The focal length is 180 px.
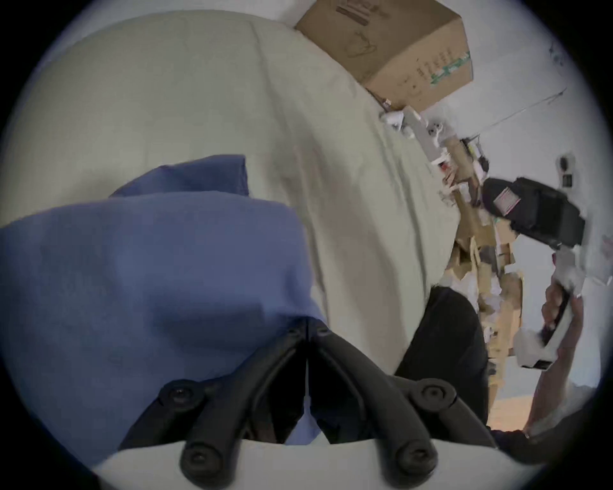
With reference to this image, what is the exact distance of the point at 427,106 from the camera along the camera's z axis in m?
0.614

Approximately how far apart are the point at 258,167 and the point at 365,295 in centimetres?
14.8

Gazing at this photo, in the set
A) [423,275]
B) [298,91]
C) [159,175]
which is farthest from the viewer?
[423,275]

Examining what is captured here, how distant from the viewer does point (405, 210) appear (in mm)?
262

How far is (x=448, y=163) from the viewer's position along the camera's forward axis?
75.3cm

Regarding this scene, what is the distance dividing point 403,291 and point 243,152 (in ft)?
0.752

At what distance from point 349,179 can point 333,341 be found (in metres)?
0.171

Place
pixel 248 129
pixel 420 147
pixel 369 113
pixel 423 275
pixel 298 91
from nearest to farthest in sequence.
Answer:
pixel 248 129
pixel 298 91
pixel 423 275
pixel 369 113
pixel 420 147

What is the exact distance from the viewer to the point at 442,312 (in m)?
0.226

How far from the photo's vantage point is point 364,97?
369 mm

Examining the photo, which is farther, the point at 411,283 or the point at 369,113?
the point at 369,113

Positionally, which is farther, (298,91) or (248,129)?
(298,91)

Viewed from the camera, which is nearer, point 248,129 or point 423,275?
point 248,129

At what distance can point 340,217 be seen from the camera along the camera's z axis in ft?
0.552

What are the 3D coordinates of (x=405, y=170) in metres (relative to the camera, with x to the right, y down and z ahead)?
(0.203, -0.156, 0.320)

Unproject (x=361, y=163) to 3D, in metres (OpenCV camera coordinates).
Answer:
(0.073, -0.111, 0.221)

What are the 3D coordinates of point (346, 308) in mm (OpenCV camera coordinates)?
(34, 54, 148)

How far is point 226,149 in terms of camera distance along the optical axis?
119 millimetres

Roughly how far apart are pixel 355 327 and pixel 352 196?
133 millimetres

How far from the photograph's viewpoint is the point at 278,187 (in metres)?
0.138

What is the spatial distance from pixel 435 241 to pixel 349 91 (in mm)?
392

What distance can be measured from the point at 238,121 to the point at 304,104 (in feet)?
0.374

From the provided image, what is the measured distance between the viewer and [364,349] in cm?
14.9
